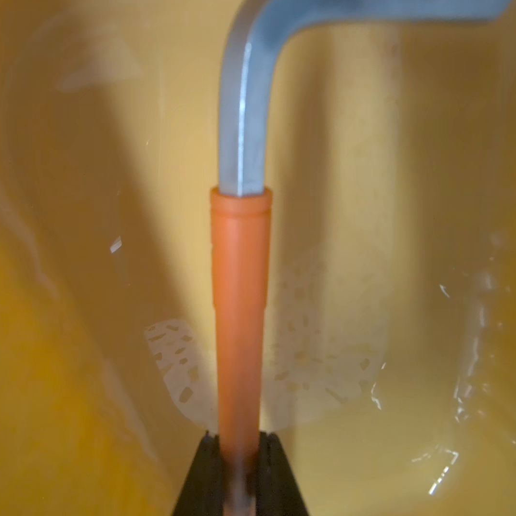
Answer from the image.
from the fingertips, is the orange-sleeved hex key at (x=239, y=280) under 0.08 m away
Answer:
yep
